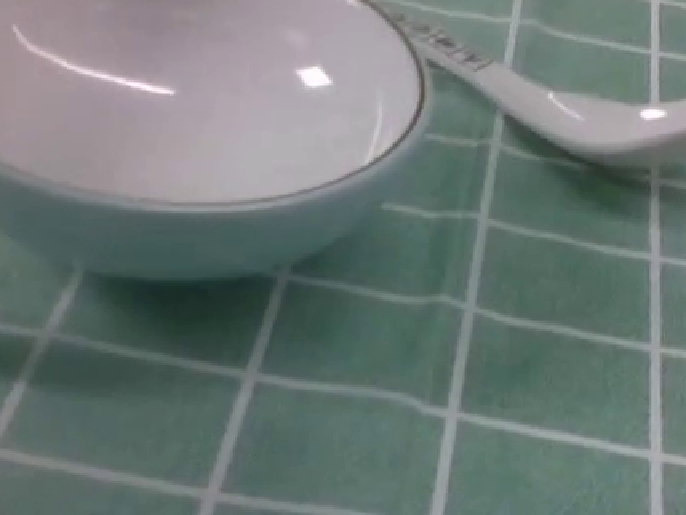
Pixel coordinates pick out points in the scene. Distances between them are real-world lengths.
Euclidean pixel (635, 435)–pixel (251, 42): 15.5 cm
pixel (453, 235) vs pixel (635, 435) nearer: pixel (635, 435)
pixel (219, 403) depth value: 33.3 cm
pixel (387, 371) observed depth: 34.7 cm
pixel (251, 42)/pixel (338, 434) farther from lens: pixel (251, 42)
